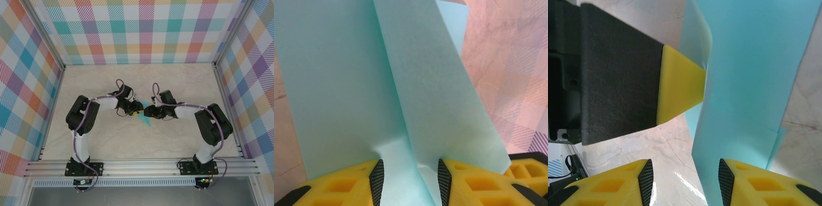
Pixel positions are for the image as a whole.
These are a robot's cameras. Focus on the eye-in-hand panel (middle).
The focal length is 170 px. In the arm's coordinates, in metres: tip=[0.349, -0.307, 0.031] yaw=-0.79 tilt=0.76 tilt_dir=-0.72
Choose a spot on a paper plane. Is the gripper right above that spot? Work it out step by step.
Paper plane: at (359, 86)
Spot straight below the gripper: (396, 157)
Offset right in the image ~ -0.018 m
Offset up in the image ~ 0.049 m
Image right, in the arm's axes = (cos(yaw), sin(yaw)) = (cos(-0.79), sin(-0.79)) = (0.704, -0.710)
Image up, in the arm's axes = (-sin(yaw), cos(yaw)) = (0.710, 0.704)
Move = offset right * image right + offset up * image up = -0.018 * (0.704, -0.710) + 0.049 * (0.710, 0.704) = (0.022, 0.047) m
Target = tip + move = (0.349, -0.307) + (0.022, 0.047) = (0.371, -0.260) m
Distance to move = sqrt(0.022**2 + 0.047**2) = 0.052 m
Lined up (within 0.02 m)? 0.052 >= 0.02, so no
